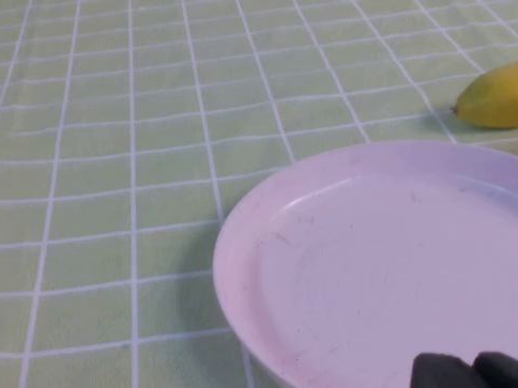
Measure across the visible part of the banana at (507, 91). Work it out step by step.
Physical size: about 3.7 cm
Endpoints: (504, 66), (512, 127)
Apparent size = sqrt((512 - 504)^2 + (127 - 66)^2) = 62 px
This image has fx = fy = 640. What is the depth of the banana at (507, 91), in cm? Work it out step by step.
Depth = focal length * physical size / apparent size = 640 * 3.7 / 62 = 38.2 cm
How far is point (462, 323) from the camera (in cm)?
28.2
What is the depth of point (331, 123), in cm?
42.3
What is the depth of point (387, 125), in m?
0.414
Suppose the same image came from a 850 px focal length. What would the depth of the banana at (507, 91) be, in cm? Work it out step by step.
Depth = focal length * physical size / apparent size = 850 * 3.7 / 62 = 50.7 cm
